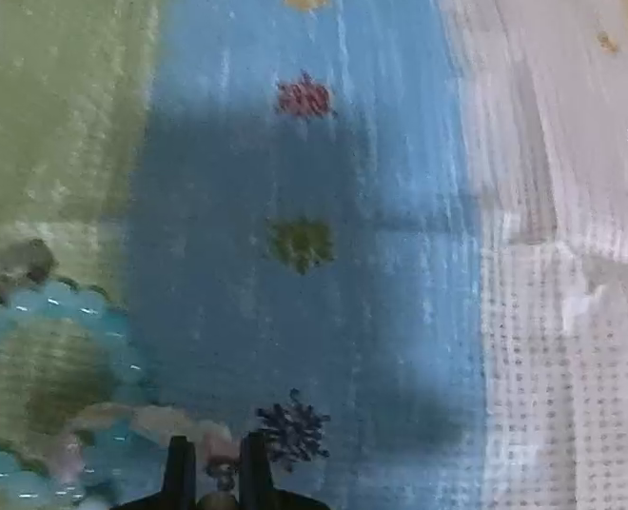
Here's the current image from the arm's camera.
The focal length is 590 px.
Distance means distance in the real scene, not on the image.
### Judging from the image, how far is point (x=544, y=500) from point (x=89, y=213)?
Approximately 17.4 cm

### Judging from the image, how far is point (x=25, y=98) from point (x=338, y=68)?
Approximately 12.5 cm

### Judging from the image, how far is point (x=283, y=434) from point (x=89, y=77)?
Approximately 15.6 cm

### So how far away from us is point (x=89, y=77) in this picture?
Approximately 21.4 cm

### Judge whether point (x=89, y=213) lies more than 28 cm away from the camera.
No

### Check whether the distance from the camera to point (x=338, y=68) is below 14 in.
Yes

